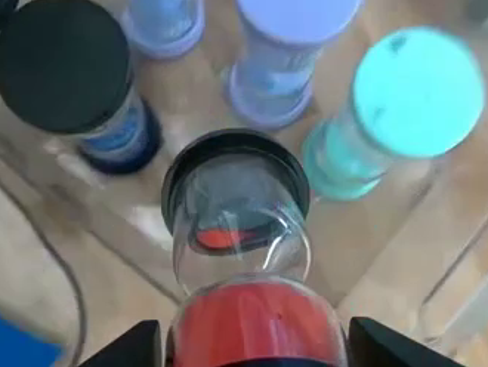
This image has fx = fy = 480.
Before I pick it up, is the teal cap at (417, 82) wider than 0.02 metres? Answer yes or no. yes
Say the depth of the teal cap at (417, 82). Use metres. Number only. 0.160
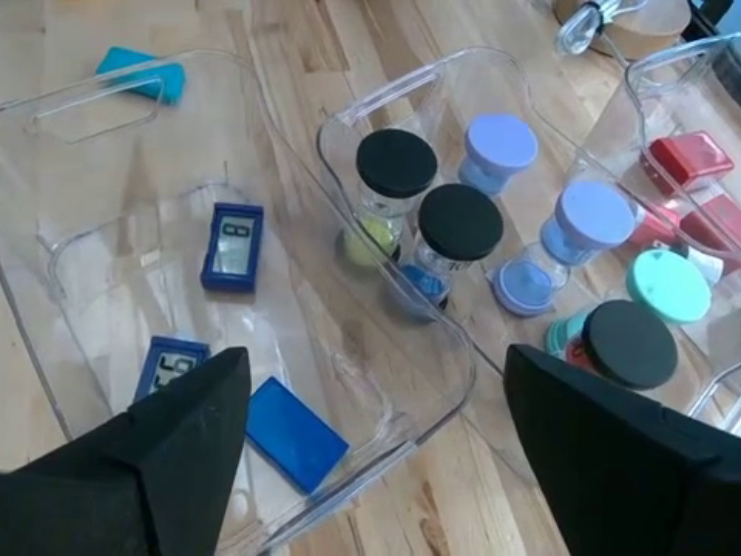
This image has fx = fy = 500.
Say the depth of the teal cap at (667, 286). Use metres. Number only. 0.266
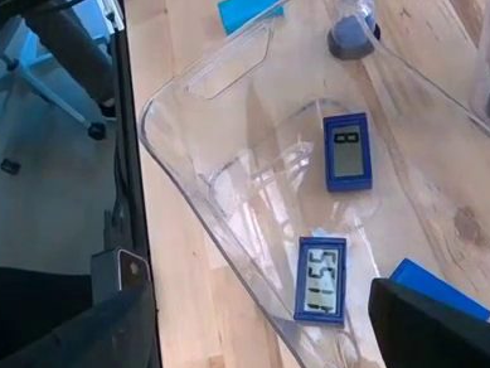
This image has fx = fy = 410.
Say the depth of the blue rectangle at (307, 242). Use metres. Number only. 0.304
